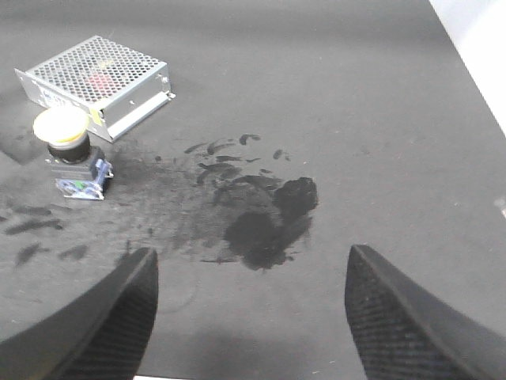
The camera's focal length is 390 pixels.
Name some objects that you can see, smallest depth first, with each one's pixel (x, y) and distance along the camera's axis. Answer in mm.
1. small bottle with yellow cap: [81, 169]; 317 mm
2. perforated metal box: [118, 85]; 399 mm

